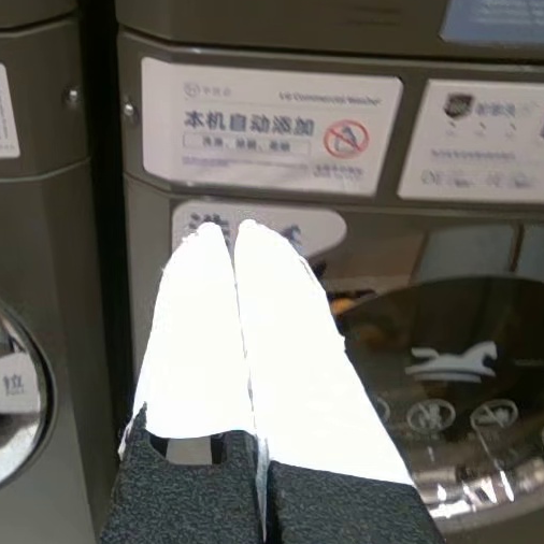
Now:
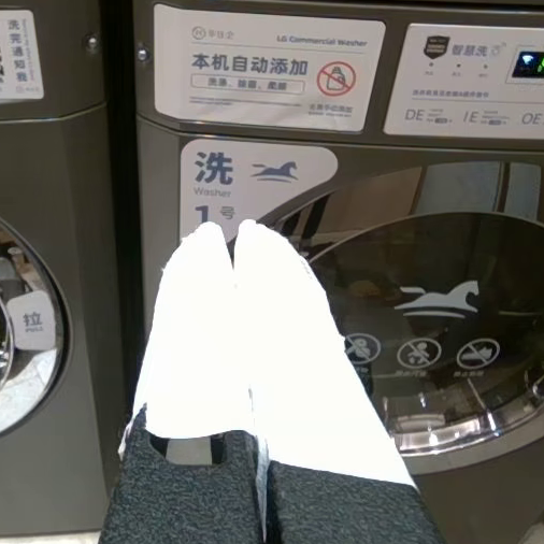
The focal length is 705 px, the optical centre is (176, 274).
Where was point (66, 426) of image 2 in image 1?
[50, 487]
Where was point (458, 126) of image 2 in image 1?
[480, 189]
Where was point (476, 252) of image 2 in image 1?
[492, 314]
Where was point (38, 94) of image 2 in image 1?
[13, 152]
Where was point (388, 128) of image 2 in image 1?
[403, 191]
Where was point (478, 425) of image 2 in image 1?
[491, 484]
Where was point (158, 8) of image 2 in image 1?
[146, 62]
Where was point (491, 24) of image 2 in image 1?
[521, 81]
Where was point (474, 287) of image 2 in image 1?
[491, 350]
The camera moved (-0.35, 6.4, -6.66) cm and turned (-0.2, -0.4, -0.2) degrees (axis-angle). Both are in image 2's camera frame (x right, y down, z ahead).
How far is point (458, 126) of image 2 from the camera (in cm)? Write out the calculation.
Match in image 1: (480, 189)
Lens distortion: small
Corrected for the turn = (480, 189) rotated by (0.2, 0.4, 0.2) degrees = (486, 187)
Parallax in y = 187 − 126 = 61 px
Pixels from centre = 187 − 274 = -87 px
Depth = (focal length × move down − pixels from centre × move ahead) ÷ parallax = (705 × 6.4 − (-87) × (-6.66)) ÷ 61 = (4512 − 579.42) ÷ 61 = 3932.58 ÷ 61 = 64.5 cm
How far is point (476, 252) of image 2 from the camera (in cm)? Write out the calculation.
Match in image 1: (492, 314)
Lens distortion: small
Corrected for the turn = (492, 314) rotated by (0.2, 0.4, 0.2) degrees = (498, 313)
Parallax in y = 313 − 252 = 61 px
Pixels from centre = 313 − 274 = 39 px
Depth = (focal length × move down − pixels from centre × move ahead) ÷ parallax = (705 × 6.4 − 39 × (-6.66)) ÷ 61 = (4512 − (-259.74)) ÷ 61 = 4771.74 ÷ 61 = 78.2 cm
